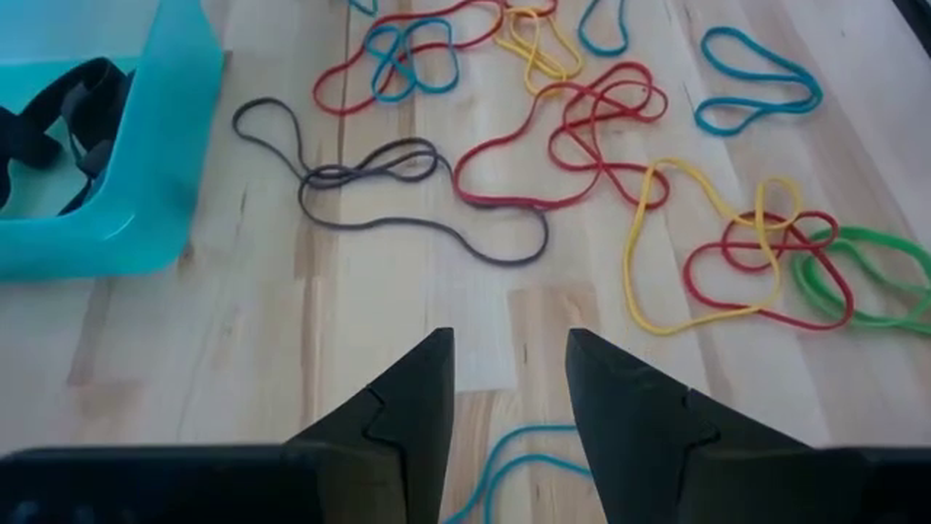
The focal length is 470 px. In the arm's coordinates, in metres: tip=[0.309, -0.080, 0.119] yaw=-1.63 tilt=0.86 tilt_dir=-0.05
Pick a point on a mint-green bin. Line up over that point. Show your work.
Mint-green bin: pixel (121, 237)
Where the gripper would land: (496, 434)
Error right in the picture ≈ -0.170 m
Error up in the picture ≈ 0.078 m
Picture right, in the arm's axes = (cos(yaw), sin(yaw)) = (cos(-1.63), sin(-1.63)) = (-0.059, -0.998)
Picture up, in the arm's axes = (-sin(yaw), cos(yaw)) = (0.998, -0.059)
Move = error right × picture right + error up × picture up = -0.170 × (-0.059, -0.998) + 0.078 × (0.998, -0.059) = (0.088, 0.165) m
New position = tip + move = (0.309, -0.080) + (0.088, 0.165) = (0.397, 0.085) m
Length of the move = √(0.088² + 0.165²) = 0.187 m
Lined up to begin with (within 0.02 m)? 0.187 ≥ 0.02, so no
